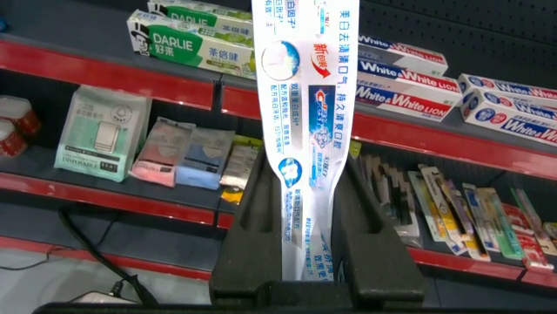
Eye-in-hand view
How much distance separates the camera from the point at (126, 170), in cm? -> 76.3 cm from the camera.
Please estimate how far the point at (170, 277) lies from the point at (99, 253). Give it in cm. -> About 26.1 cm apart.
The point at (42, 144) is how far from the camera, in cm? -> The camera is 80.1 cm from the point at (42, 144).
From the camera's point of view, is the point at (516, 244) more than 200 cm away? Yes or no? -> No.
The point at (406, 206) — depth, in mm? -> The point at (406, 206) sits about 798 mm away.
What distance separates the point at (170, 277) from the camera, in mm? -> Somewhere near 1089 mm.
